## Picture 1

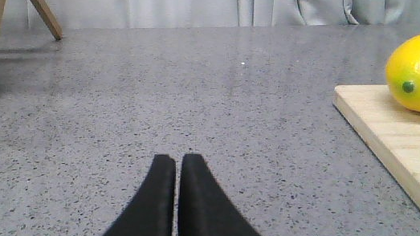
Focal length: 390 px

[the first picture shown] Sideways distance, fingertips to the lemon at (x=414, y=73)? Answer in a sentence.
The off-center distance of the lemon at (x=414, y=73) from the gripper centerline is 181 mm to the right.
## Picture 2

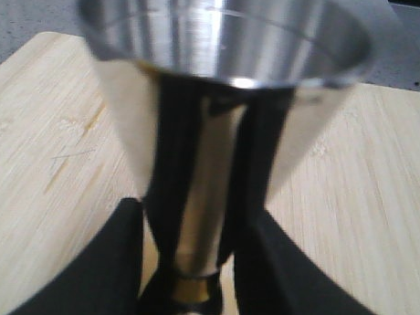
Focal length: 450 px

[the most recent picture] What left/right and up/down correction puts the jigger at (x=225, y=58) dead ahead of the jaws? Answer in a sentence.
To line the gripper up with the jigger at (x=225, y=58), it should move 7 mm to the right and 46 mm up.
